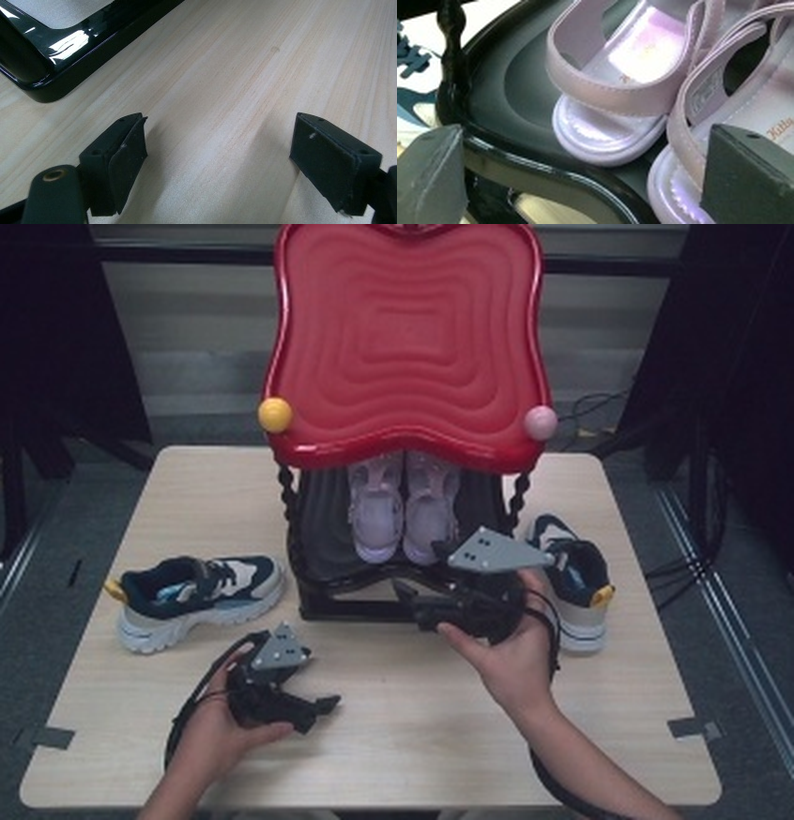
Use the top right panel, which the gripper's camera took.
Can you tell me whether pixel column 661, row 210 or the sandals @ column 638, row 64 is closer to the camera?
Pixel column 661, row 210 is closer to the camera.
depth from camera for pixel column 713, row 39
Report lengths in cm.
Depth: 16.0 centimetres.
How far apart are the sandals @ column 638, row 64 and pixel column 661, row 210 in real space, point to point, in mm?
Just about 76 millimetres.
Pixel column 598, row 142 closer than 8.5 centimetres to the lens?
Nope
